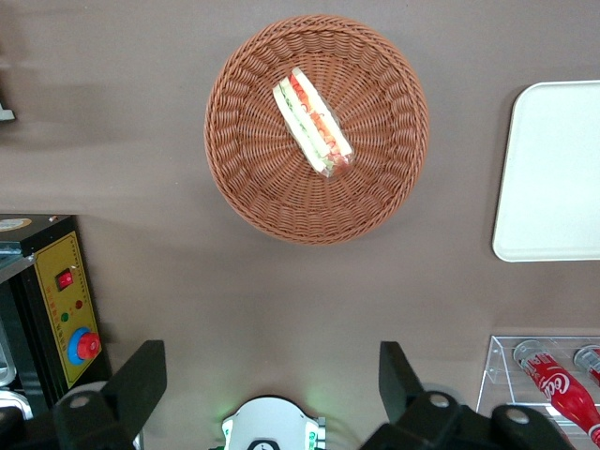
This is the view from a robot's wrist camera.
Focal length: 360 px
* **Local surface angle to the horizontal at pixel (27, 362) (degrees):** 8
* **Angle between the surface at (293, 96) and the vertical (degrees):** 43
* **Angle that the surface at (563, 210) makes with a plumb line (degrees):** 90
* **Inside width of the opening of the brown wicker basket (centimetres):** 27.3
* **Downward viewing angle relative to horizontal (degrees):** 71
